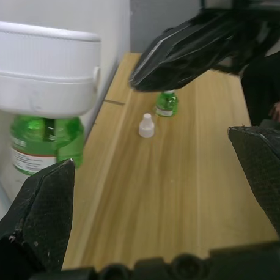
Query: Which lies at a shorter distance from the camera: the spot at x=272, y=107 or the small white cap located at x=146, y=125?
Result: the small white cap located at x=146, y=125
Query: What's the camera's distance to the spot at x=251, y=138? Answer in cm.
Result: approx. 8.9 centimeters
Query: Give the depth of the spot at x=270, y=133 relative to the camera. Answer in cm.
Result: approx. 8.5 centimeters
